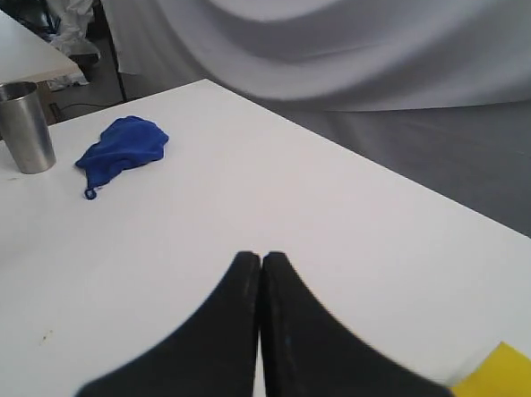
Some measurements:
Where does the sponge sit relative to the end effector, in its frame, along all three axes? 0.206 metres to the right / 0.218 metres down / 0.189 metres forward.
